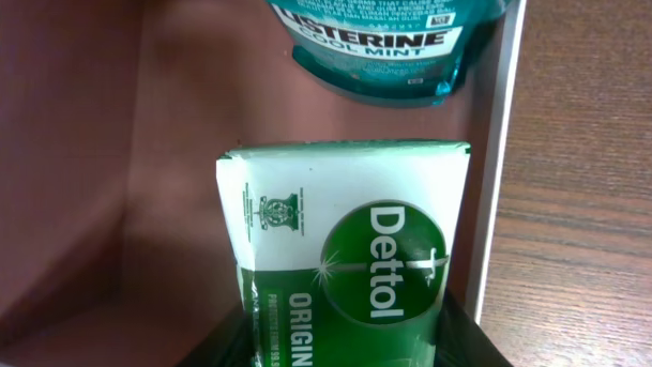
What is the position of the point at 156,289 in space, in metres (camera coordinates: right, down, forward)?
(-0.108, 0.068, 0.221)

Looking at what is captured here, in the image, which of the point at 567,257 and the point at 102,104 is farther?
the point at 102,104

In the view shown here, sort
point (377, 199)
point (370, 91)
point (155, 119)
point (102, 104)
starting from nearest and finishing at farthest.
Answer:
point (377, 199) < point (370, 91) < point (102, 104) < point (155, 119)

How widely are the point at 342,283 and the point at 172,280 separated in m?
0.180

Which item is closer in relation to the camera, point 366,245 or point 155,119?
point 366,245

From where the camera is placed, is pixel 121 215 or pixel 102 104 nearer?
pixel 102 104

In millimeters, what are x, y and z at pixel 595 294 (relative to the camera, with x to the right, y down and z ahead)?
(137, 57, 175)

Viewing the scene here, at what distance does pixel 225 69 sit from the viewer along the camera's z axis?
0.688ft

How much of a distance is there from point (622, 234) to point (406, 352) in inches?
6.47

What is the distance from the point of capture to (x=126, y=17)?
8.11 inches

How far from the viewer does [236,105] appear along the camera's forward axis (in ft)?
0.686

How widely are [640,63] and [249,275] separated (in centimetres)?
21.0

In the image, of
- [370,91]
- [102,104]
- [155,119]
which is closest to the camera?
[370,91]

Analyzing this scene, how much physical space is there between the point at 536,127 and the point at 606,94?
0.035 m

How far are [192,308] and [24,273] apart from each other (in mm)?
88

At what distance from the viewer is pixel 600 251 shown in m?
0.174

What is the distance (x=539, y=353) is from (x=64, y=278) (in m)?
0.265

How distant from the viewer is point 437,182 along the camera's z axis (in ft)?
0.241

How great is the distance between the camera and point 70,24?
0.172m

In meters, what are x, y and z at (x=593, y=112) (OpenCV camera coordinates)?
(0.135, -0.036, 0.174)

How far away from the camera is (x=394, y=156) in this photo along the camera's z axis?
0.072m

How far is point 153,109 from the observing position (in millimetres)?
220

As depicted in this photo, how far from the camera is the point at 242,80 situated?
208 mm
